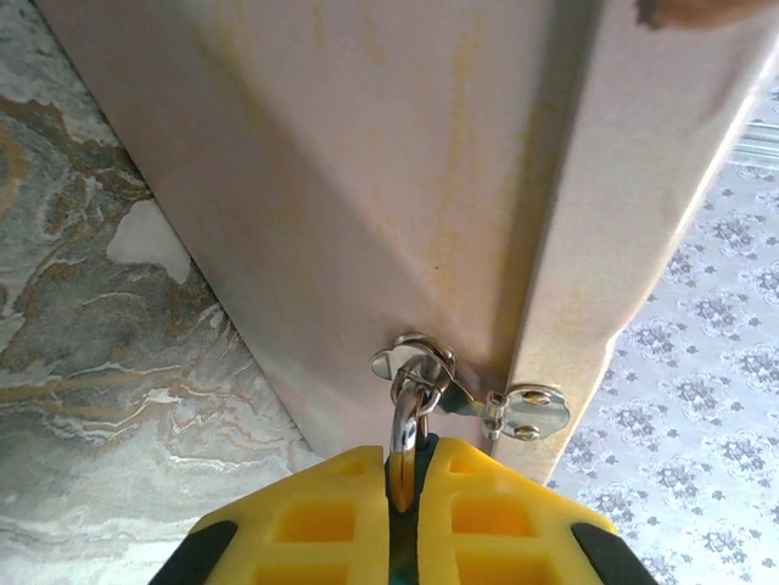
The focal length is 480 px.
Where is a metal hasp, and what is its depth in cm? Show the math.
Position in the image: (526, 413)
Edges: (375, 355), (564, 427)
Size in pixels = √((564 - 375)² + (427 - 355)²) = 202 px
Real size ≈ 3.6 cm
Distance = focal length · real size / size in pixels = 480 · 3.6 / 202 = 8.6 cm
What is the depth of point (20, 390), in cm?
7.6
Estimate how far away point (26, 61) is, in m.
0.066
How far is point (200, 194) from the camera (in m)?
0.084
